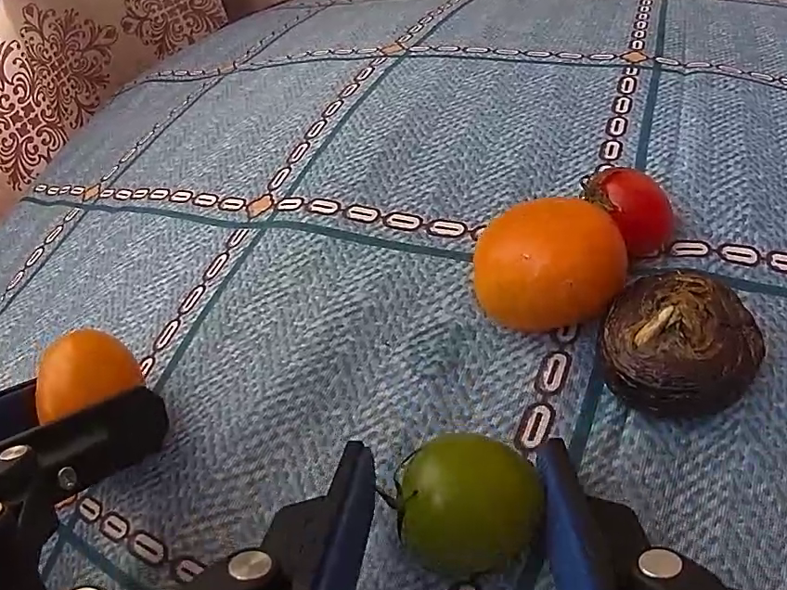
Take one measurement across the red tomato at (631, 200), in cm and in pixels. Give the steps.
Actual size: about 2.8 cm
Endpoints: (609, 168), (664, 248)
Apparent size = sqrt((664 - 609)^2 + (248 - 168)^2) = 97 px
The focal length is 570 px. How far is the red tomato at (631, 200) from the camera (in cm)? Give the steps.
Depth = focal length * actual size / apparent size = 570 * 2.8 / 97 = 16.5 cm
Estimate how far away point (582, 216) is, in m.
0.14
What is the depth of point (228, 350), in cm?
16.8
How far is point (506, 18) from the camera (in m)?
0.30
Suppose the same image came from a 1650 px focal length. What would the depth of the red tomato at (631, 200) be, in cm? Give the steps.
Depth = focal length * actual size / apparent size = 1650 * 2.8 / 97 = 47.6 cm
